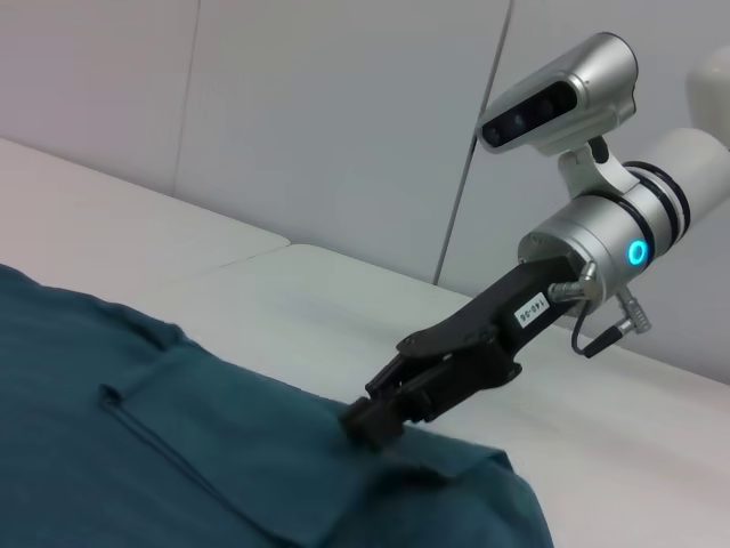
(1) How far off is pixel column 649, row 337 from whoever took this picture?
Solution: about 77.2 cm
(2) What's the camera's distance to the shirt at column 115, row 457?
Solution: about 37.1 cm
(3) At what distance from the camera does the pale panelled wall at column 342, row 114 appear?
Solution: about 85.0 cm
(4) What's the z-distance of pixel column 479, row 180 from the camera?
Solution: about 81.2 cm
(5) dist the pale panelled wall at column 342, row 114 to the shirt at column 115, row 457?
Solution: about 57.3 cm
(6) What distance separates pixel column 25, row 403 from the camera?
Solution: about 40.0 cm
(7) Checking: how far is pixel column 144, row 510 from my camera right now?
Solution: about 33.8 cm
(8) Pixel column 140, row 470 — depth?
Solution: about 36.5 cm
